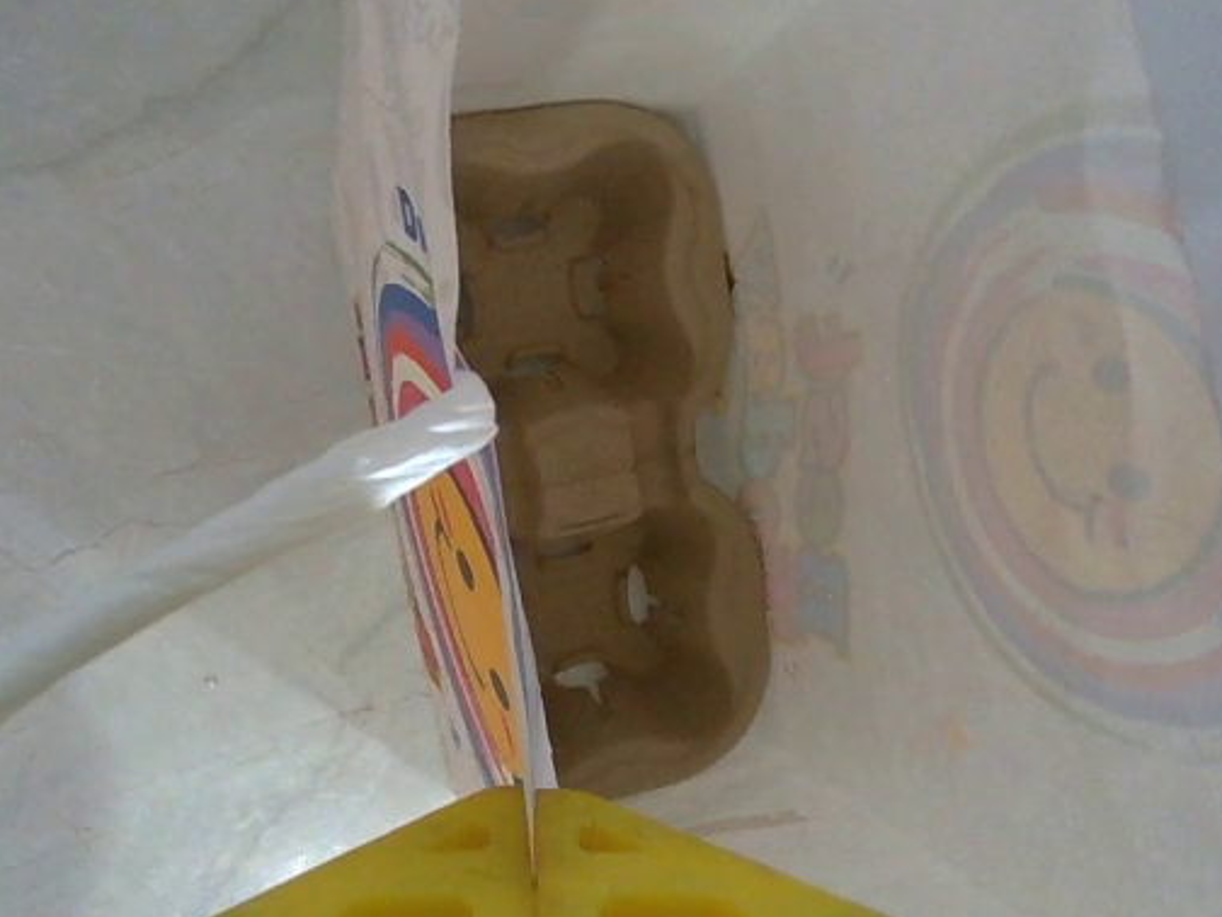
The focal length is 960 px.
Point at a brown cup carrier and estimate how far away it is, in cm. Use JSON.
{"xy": [597, 319], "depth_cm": 30.8}
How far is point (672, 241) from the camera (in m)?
0.272
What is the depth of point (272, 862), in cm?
33.0
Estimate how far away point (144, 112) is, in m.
0.309
